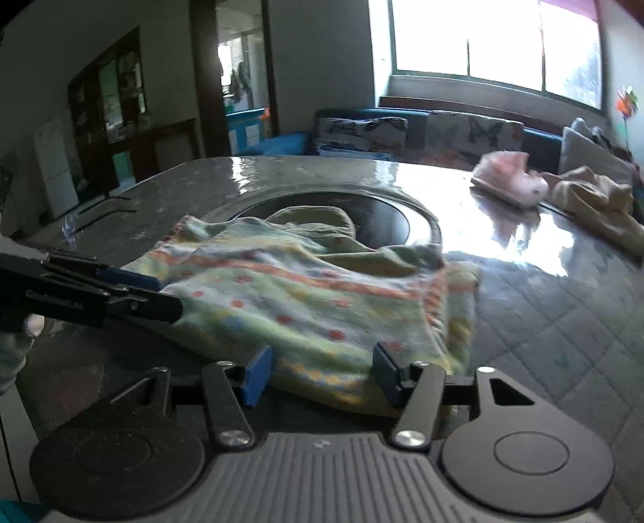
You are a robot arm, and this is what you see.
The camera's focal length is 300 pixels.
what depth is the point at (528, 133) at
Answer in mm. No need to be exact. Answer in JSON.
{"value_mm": 1365}
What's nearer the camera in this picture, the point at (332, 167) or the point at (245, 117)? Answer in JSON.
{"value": "point at (332, 167)"}
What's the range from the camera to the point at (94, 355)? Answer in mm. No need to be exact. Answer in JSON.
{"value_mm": 189}
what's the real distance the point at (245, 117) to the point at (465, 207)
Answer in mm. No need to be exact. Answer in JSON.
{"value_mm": 3526}
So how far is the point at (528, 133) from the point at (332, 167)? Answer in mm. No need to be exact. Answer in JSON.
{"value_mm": 1638}
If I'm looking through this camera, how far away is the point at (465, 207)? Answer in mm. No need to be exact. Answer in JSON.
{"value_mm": 382}
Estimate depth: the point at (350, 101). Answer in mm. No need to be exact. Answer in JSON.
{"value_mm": 1863}
